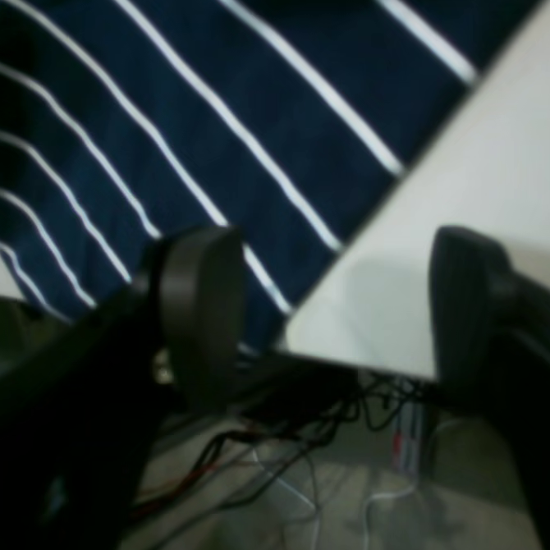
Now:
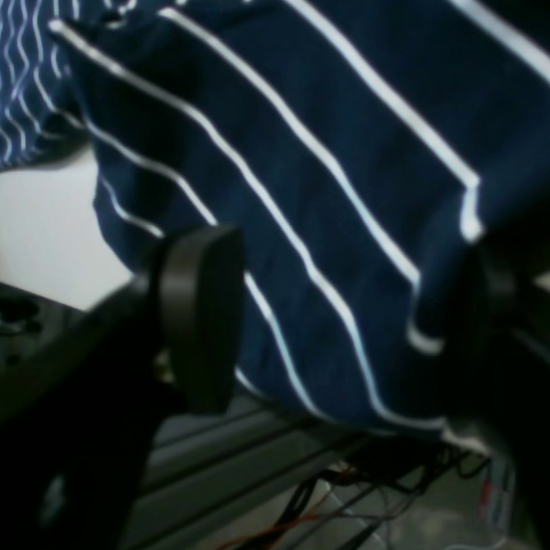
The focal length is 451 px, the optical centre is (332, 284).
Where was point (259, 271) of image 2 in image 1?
[106, 229]
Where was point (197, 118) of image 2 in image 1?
[37, 90]
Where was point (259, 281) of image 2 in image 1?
[108, 237]
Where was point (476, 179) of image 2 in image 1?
[248, 134]
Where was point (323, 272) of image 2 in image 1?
[153, 219]
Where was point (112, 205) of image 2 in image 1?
out of view
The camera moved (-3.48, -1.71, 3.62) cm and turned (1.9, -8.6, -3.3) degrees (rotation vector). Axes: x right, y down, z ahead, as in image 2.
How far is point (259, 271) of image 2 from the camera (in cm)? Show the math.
Match in image 1: (106, 229)
Lens distortion: small
Without the rotation = (106, 229) rotated by (-1.9, 8.6, 3.3) degrees = (189, 237)
Shift in x = 189 − 259 = -70 px
Pixels from centre = 189 − 332 = -143 px
Depth = (focal length × move right − pixels from centre × move ahead) / shift = (451 × (-3.48) − (-143) × 3.62) / (-70) = (-1569.48 − (-517.66)) / (-70) = -1051.82 / (-70) = 15.0 cm
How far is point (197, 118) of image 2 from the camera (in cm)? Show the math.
Match in image 1: (37, 90)
Lens distortion: small
Without the rotation = (37, 90) rotated by (-1.9, 8.6, 3.3) degrees = (139, 108)
Shift in x = 139 − 197 = -58 px
Pixels from centre = 139 − 332 = -193 px
Depth = (focal length × move right − pixels from centre × move ahead) / shift = (451 × (-3.48) − (-193) × 3.62) / (-58) = (-1569.48 − (-698.66)) / (-58) = -870.82 / (-58) = 15.0 cm
